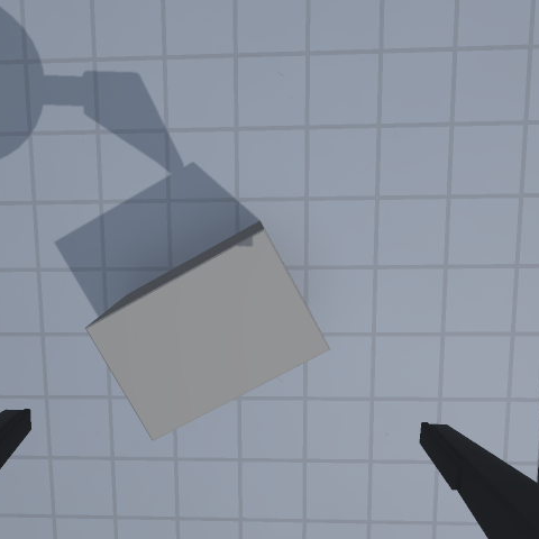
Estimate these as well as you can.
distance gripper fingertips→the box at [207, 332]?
approx. 11.0 centimeters
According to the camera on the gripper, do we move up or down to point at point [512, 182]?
up
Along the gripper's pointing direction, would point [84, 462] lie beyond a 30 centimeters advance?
no
